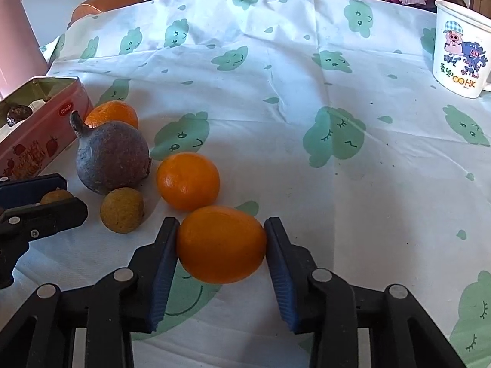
At a constant speed, which of the large orange @ column 220, row 243 or the dull purple-grey round fruit @ column 112, row 158 would the camera reach later if heading straight for it?

The dull purple-grey round fruit.

With fake shallow focus locked on the nearest part of the scene, which of the dull purple-grey round fruit @ column 112, row 158 or the large orange @ column 220, row 243 would look crisper?

The large orange.

Is it wrong to say the dull purple-grey round fruit @ column 112, row 158 isn't to the right of the large orange @ column 220, row 243?

No.

If the image is cropped to the columns between its right edge and the dull purple-grey round fruit @ column 112, row 158's center, is the large orange @ column 220, row 243's center inside the crop?

Yes.

